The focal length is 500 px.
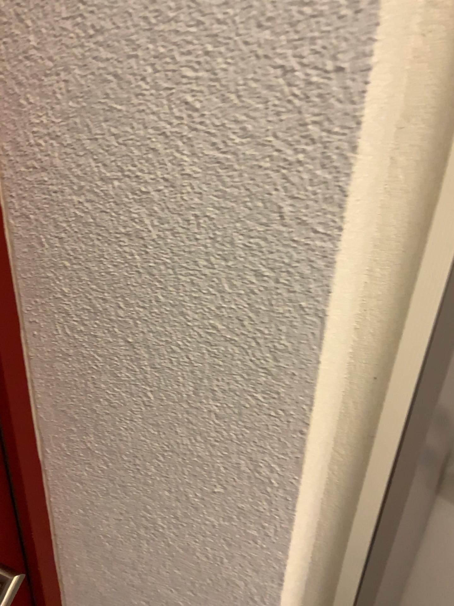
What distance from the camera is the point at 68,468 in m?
0.59

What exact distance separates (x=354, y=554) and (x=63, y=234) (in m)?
0.73

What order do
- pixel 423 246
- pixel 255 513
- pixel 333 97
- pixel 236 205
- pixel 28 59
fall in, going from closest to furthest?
1. pixel 333 97
2. pixel 236 205
3. pixel 28 59
4. pixel 255 513
5. pixel 423 246

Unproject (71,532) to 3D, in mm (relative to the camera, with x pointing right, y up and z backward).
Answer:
(-197, -300, -640)

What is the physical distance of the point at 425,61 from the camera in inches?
22.0

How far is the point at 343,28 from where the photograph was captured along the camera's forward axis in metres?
0.29

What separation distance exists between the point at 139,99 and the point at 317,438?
31 cm

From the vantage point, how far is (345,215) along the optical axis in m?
0.34

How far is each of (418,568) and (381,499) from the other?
12.4 inches

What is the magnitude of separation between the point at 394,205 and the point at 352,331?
0.20 metres

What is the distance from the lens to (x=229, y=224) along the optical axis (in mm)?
370

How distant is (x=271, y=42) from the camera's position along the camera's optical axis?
1.01 ft

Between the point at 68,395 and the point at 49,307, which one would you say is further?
the point at 68,395

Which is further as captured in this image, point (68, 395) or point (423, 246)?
point (423, 246)

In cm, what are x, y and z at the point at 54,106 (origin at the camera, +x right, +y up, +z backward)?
(-13, 15, -39)

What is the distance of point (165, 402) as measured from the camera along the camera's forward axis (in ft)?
1.54

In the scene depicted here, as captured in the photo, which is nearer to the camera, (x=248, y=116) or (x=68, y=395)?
(x=248, y=116)

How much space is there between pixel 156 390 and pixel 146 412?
0.03 m

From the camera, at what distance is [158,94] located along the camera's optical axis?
0.35 meters

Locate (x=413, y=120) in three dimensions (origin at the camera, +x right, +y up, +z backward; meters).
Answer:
(0.22, 0.20, -0.59)

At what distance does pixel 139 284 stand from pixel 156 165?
0.34 ft

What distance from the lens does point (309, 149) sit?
323 mm

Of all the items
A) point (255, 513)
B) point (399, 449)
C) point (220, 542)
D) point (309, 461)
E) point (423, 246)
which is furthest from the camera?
point (399, 449)
